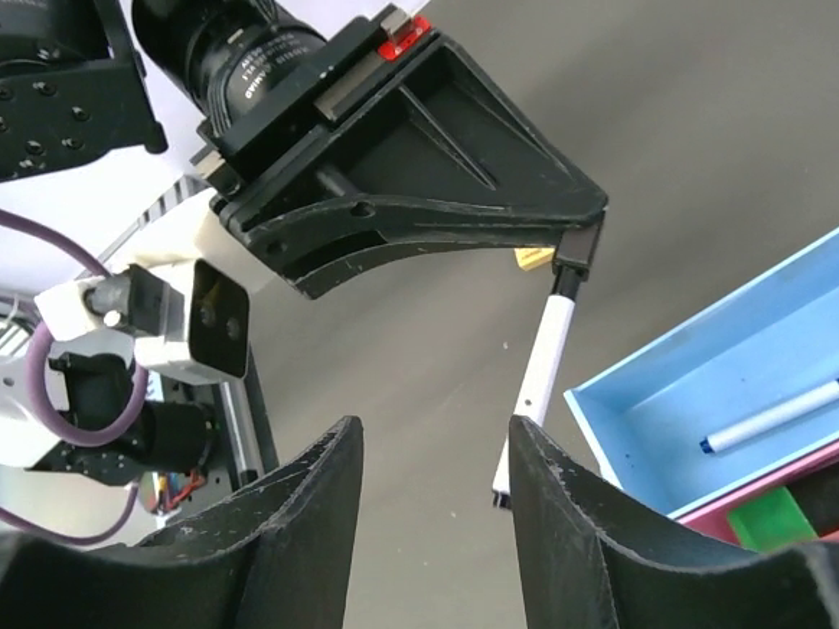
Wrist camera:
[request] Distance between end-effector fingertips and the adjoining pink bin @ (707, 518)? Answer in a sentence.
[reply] That's about 0.181 m.
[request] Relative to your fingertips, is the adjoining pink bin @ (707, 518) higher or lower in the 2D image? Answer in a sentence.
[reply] The adjoining pink bin @ (707, 518) is lower in the 2D image.
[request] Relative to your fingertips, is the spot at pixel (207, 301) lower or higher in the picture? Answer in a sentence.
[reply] The spot at pixel (207, 301) is higher in the picture.
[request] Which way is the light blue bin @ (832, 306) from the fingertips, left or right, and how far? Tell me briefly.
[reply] Around 0.202 m to the right.
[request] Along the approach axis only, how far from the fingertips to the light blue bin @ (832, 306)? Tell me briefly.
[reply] 0.123 m.
